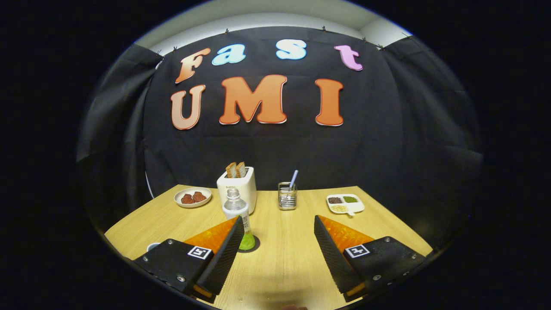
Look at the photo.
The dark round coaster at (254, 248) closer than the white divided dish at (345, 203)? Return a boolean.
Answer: True
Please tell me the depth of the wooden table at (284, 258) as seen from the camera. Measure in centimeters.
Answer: ~28.1 centimetres
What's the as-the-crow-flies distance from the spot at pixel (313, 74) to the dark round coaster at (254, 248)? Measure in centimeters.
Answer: ~90.7 centimetres
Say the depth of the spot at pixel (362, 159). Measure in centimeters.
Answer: ~70.8 centimetres
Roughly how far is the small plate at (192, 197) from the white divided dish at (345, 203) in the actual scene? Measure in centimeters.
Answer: ~70.0 centimetres
